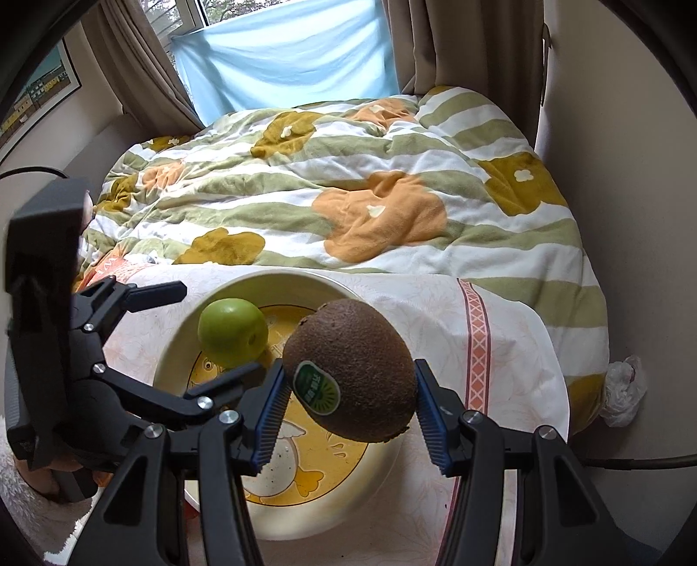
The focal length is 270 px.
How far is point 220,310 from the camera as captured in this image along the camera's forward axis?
0.561ft

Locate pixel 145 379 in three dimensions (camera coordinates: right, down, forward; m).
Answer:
(-0.216, 0.087, 0.213)

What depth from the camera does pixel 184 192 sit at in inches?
27.54

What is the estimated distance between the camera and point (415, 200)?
0.490 m

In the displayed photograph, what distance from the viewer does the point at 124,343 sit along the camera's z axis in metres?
0.244

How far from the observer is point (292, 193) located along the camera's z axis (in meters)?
0.578

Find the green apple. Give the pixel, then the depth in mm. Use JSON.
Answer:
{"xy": [232, 331], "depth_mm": 169}

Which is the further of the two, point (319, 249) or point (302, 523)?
point (319, 249)

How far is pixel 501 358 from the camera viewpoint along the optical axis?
168mm

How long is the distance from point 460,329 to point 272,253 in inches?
15.98

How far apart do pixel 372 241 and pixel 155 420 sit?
1.460 feet

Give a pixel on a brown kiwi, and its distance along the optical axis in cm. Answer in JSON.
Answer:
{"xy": [353, 370], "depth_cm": 8.9}

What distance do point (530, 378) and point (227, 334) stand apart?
0.215 metres

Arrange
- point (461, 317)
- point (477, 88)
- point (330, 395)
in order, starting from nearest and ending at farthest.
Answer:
point (330, 395) < point (461, 317) < point (477, 88)

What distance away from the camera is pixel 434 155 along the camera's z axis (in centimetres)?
53.1

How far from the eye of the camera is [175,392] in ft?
0.601

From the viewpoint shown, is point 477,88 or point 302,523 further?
point 477,88

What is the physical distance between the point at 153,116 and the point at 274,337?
1.658m

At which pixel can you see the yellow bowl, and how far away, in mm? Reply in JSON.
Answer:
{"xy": [383, 475], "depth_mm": 124}

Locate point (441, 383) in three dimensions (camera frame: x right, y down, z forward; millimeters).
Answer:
(66, 61, 174)
